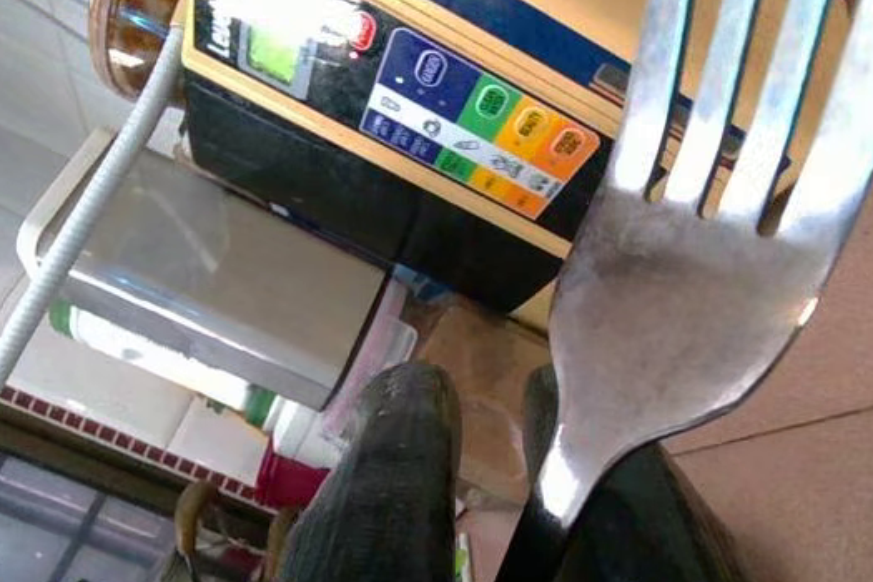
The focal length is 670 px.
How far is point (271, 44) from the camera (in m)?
0.299
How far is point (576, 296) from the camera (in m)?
0.076
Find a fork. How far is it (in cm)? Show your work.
Position in the image: (679, 305)
Edge pixels: (554, 303), (769, 369)
Span in pixels = √((769 - 554)² + (369 - 303)²) = 225 px
True span ≈ 2.4 cm
Distance = focal length × true span / span in pixels = 670 × 2.4 / 225 = 7.1 cm
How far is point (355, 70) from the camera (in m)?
0.293
